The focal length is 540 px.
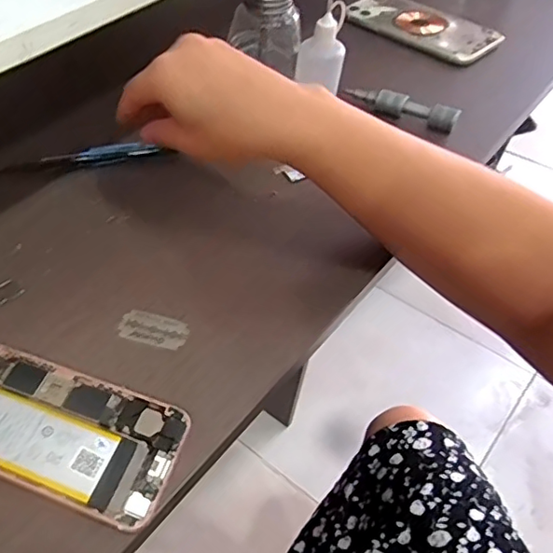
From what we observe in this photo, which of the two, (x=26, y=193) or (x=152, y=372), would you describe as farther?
(x=26, y=193)

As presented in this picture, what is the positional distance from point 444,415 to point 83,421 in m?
1.164

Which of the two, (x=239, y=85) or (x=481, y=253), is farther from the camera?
(x=481, y=253)

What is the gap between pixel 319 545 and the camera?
636 millimetres

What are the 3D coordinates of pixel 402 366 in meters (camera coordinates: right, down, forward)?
(0.280, 0.210, 1.317)

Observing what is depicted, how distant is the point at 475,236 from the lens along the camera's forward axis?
341 millimetres

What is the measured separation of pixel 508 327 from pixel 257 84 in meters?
0.215

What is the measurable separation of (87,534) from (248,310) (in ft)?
0.521

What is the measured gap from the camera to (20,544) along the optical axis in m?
0.234

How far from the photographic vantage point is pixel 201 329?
32.5 cm

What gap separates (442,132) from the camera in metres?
0.480

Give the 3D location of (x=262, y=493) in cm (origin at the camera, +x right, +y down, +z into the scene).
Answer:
(-3.4, 44.6, 110.4)

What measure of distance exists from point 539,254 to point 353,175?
4.55 inches

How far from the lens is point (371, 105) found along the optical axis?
1.606 feet

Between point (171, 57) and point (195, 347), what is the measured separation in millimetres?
169

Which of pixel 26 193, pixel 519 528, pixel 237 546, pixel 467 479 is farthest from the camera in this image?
pixel 519 528

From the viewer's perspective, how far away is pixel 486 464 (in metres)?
1.232

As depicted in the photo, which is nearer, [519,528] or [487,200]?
[487,200]

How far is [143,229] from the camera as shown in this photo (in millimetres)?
378

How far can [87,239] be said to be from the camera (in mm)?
366

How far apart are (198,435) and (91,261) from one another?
14.7 centimetres

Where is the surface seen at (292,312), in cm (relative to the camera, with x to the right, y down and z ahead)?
(0.8, 2.3, 34.2)

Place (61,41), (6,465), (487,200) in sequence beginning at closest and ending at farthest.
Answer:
(6,465) → (61,41) → (487,200)
